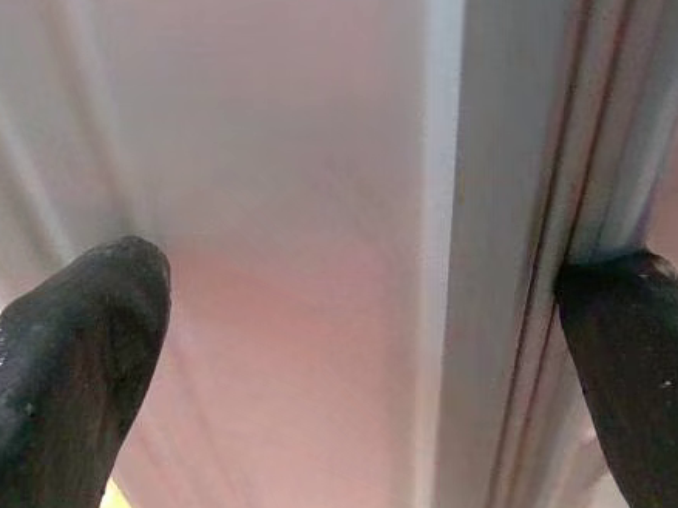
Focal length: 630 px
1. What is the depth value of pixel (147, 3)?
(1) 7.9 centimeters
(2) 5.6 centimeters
1
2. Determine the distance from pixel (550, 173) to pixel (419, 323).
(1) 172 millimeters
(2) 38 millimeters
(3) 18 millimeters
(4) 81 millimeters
2
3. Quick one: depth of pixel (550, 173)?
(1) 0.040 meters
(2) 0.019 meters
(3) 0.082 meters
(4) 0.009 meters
3
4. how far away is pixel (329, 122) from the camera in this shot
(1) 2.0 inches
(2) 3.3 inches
2
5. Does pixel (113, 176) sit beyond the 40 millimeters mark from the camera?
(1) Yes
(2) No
1
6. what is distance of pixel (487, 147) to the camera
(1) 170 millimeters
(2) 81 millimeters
2
